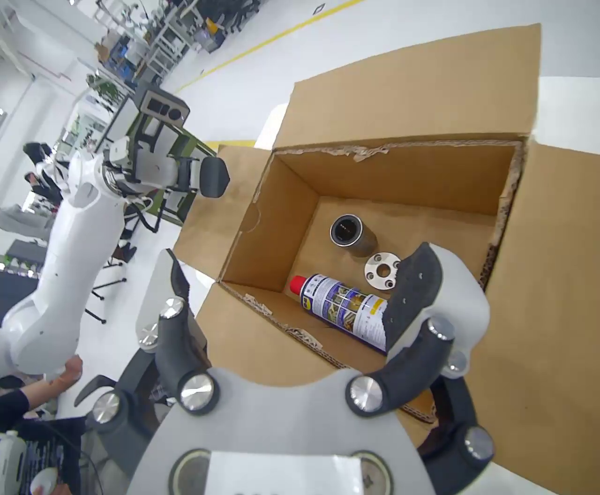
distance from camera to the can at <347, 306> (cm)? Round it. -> I'd say 30cm.
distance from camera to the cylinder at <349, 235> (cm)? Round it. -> I'd say 35cm.
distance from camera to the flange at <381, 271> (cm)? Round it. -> I'd say 33cm.
